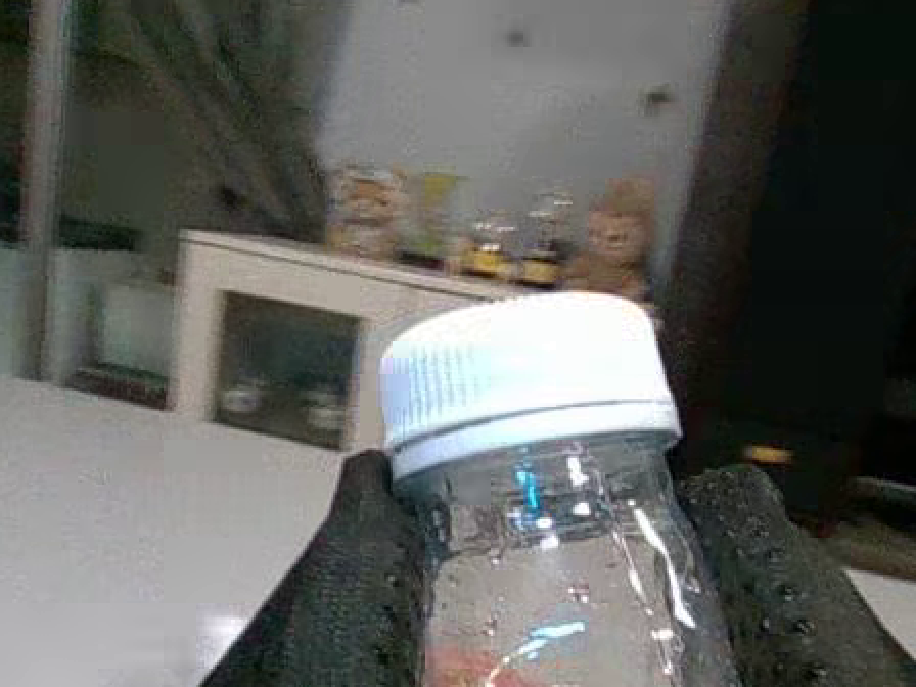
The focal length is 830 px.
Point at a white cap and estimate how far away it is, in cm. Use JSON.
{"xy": [553, 367], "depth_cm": 8.3}
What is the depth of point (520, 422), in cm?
8.2
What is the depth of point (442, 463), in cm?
8.5
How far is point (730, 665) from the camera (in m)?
0.080
